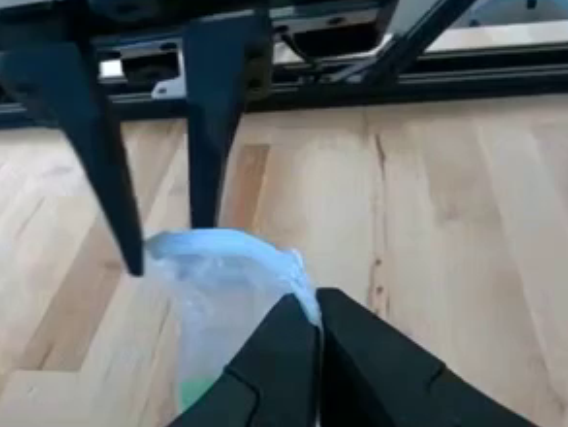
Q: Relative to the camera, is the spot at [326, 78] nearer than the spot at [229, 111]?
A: No
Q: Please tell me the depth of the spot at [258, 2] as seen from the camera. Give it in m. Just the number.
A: 0.205
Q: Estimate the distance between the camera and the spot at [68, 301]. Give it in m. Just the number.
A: 0.431
